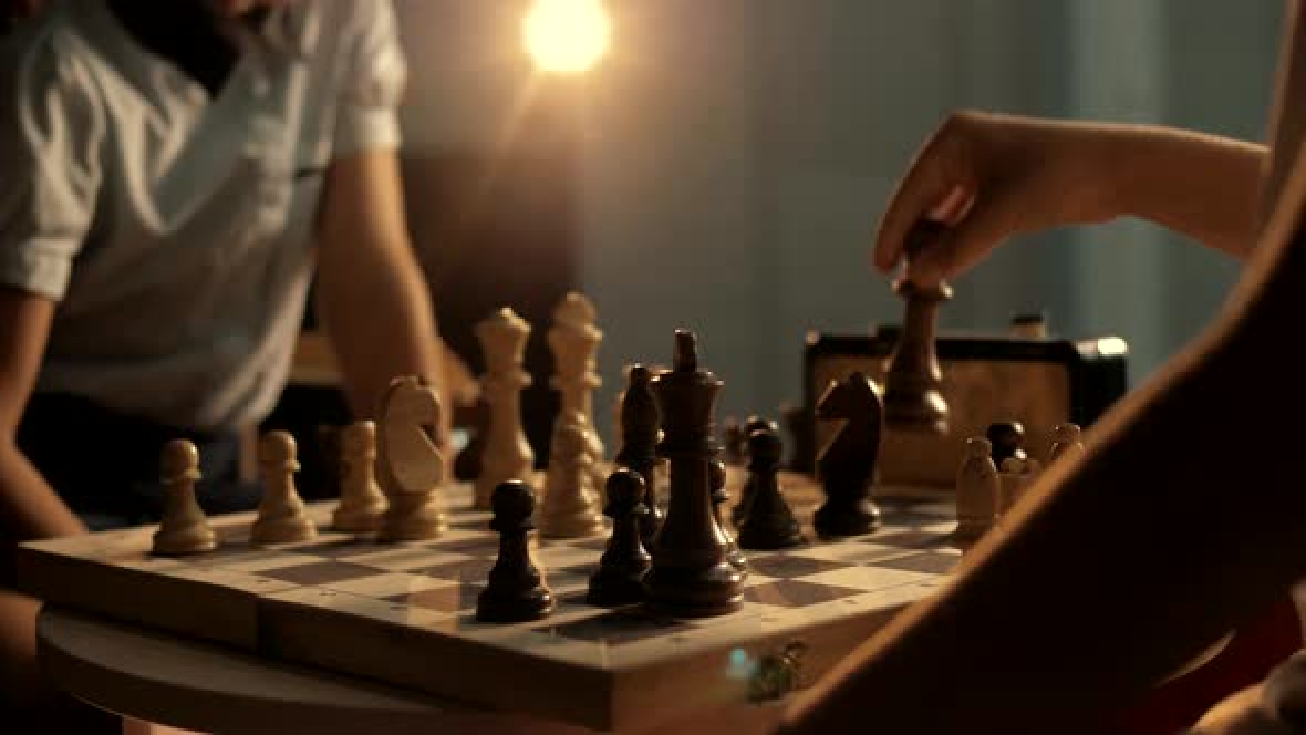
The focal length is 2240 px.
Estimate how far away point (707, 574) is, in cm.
77.5
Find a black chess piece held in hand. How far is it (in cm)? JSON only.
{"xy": [917, 350], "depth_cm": 100.6}
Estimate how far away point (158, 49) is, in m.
1.234
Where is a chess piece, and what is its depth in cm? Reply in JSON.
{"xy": [691, 497], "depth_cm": 80.0}
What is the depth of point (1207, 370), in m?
0.632
